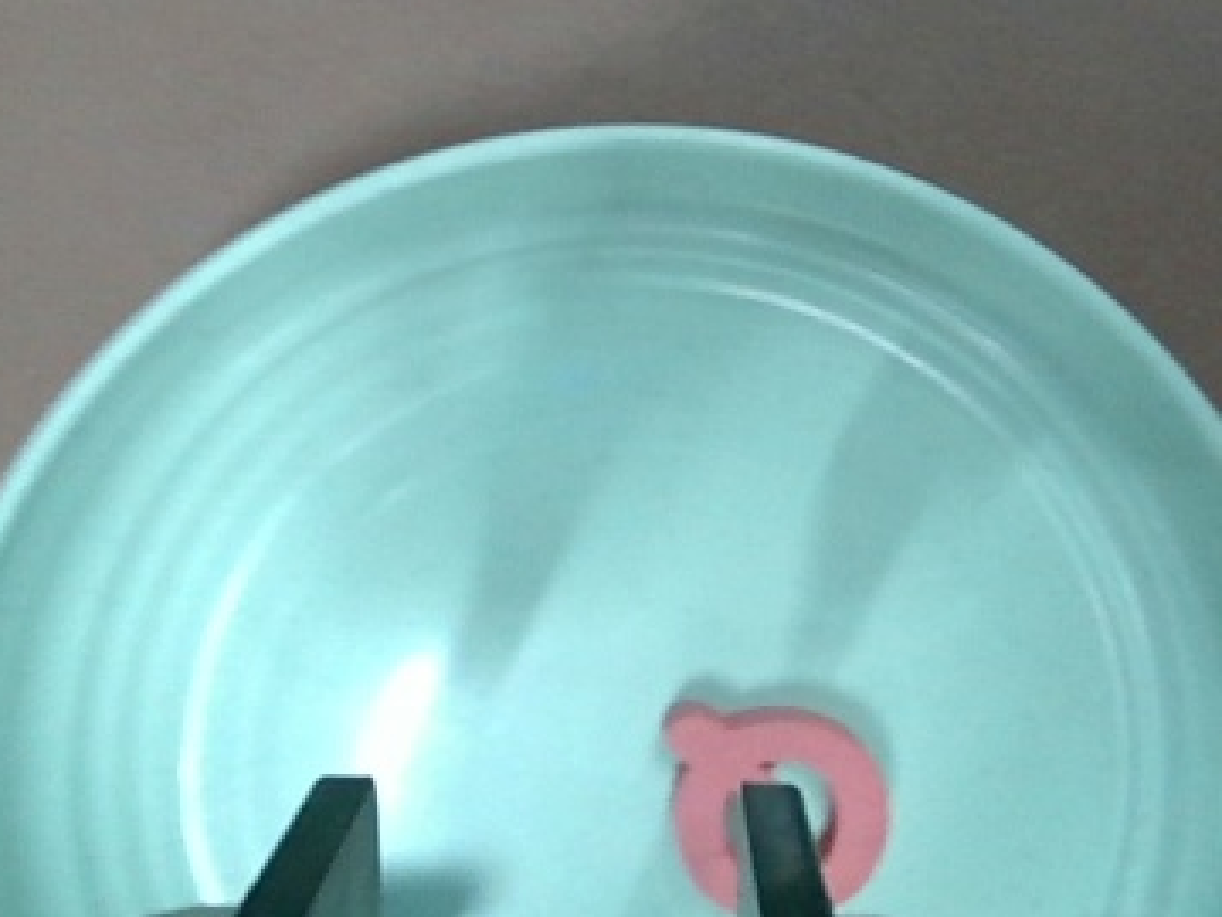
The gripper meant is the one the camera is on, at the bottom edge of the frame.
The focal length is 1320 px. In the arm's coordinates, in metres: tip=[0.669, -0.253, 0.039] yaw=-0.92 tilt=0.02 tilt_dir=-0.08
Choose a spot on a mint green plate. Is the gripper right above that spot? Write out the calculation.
Mint green plate: at (554, 433)
Where the gripper would land: (570, 771)
Gap right in the image ~ -0.001 m
Gap up in the image ~ 0.053 m
Image right, in the arm's axes = (cos(yaw), sin(yaw)) = (cos(-0.92), sin(-0.92)) = (0.606, -0.796)
Image up, in the arm's axes = (-sin(yaw), cos(yaw)) = (0.796, 0.606)
Move = gap right * image right + gap up * image up = -0.001 * (0.606, -0.796) + 0.053 * (0.796, 0.606) = (0.042, 0.033) m
Target = tip + move = (0.669, -0.253) + (0.042, 0.033) = (0.711, -0.220) m
Length of the move = sqrt(0.042**2 + 0.033**2) = 0.053 m
Lined up (within 0.02 m)? 0.053 >= 0.02, so no
